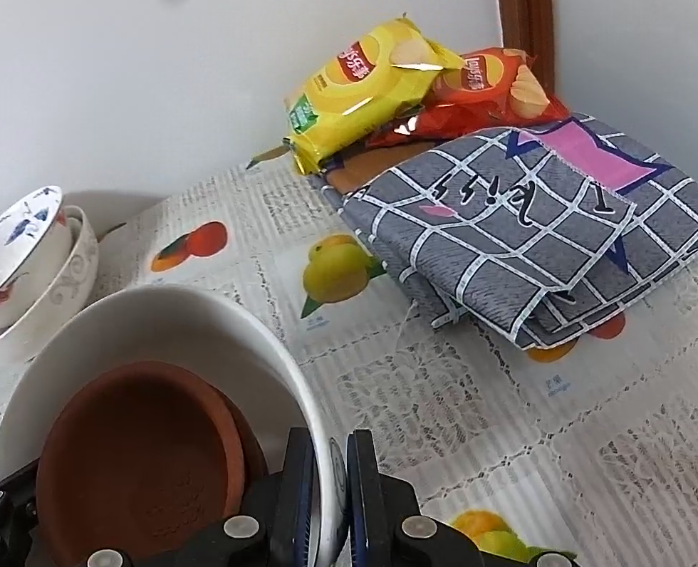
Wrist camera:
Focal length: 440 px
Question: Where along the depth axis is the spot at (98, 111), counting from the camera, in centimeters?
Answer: 40.3 cm.

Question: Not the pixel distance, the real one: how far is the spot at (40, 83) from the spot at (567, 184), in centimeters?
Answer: 51.9 cm.

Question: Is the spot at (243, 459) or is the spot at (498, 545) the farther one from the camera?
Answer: The spot at (498, 545).

